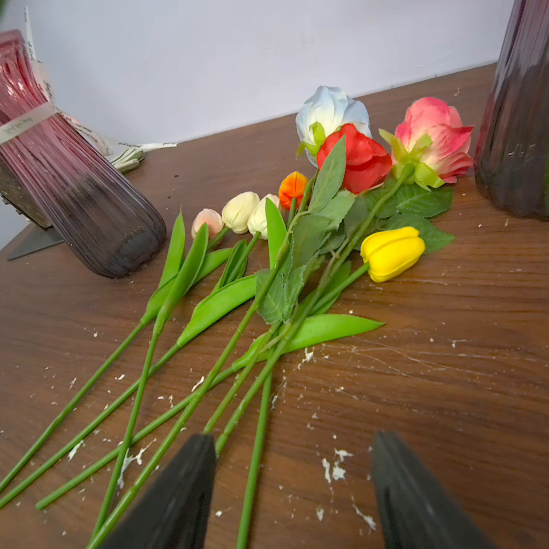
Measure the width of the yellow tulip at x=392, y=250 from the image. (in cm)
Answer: About 4.2cm.
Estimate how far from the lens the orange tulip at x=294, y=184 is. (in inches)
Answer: About 12.4in.
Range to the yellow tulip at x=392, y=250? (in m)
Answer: About 0.222m.
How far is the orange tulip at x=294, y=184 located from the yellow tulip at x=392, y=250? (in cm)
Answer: About 13.2cm.
